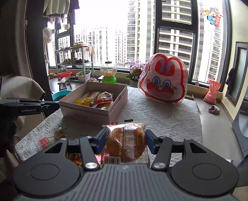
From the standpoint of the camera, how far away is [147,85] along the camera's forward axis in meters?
0.499

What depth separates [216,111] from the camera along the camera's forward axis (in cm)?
132.3

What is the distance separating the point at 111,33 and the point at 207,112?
7.430 feet

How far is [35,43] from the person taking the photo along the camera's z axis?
0.727 meters

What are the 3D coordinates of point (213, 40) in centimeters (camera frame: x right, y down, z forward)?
(157.6, -114.1, 136.7)

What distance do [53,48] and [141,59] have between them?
2668 millimetres

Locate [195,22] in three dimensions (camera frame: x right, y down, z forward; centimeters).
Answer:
(117.5, -136.7, 130.2)

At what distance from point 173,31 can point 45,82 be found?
2.040m

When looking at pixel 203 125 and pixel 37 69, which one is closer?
pixel 37 69

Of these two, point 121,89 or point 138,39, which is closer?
point 121,89

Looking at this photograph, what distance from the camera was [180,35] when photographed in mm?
1574

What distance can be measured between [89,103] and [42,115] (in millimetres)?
402

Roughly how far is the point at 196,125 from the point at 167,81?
8.23 inches

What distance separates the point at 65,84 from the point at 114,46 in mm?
1228

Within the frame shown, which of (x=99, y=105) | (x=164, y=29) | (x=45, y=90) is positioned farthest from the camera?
(x=164, y=29)

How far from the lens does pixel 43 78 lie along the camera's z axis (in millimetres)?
960

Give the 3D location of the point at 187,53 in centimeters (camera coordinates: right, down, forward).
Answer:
(109.4, -90.2, 168.3)

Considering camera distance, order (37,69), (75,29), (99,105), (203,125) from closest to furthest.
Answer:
(99,105) → (37,69) → (203,125) → (75,29)

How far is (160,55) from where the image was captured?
437 mm

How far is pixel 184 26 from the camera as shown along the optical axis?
56.30 inches

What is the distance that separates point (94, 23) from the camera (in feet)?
6.563

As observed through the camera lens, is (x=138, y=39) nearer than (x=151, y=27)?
No

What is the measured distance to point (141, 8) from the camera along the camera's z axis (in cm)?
156.1
